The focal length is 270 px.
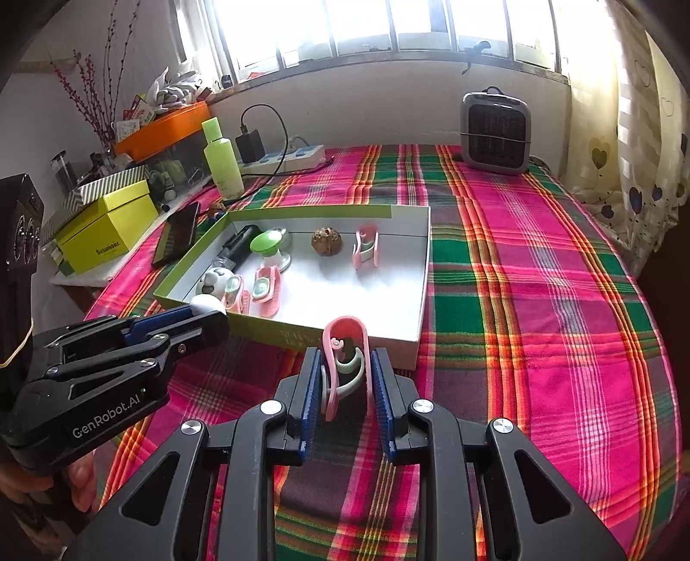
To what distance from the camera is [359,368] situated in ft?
0.386

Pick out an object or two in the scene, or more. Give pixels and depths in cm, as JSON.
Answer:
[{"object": "pink clip", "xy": [331, 381], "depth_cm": 11.2}]

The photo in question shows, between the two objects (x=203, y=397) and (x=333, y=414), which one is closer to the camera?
(x=333, y=414)

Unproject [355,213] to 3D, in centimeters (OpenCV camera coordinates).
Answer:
(1.3, -7.6, 25.8)

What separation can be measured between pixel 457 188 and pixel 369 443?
1.082ft

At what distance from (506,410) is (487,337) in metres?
0.056

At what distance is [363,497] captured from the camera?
0.113 m

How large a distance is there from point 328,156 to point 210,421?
19.99 inches

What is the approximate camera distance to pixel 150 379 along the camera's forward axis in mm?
77

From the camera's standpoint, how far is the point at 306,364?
0.105 m

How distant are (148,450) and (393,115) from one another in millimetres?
707

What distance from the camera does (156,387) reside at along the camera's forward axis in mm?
80

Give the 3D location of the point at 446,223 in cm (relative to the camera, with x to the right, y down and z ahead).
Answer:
(11.3, -7.3, 26.8)

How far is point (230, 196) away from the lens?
0.429 metres

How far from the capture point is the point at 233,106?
55.1 centimetres

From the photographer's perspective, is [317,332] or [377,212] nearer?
[317,332]

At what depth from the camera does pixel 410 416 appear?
0.076 meters

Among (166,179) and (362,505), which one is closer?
(362,505)
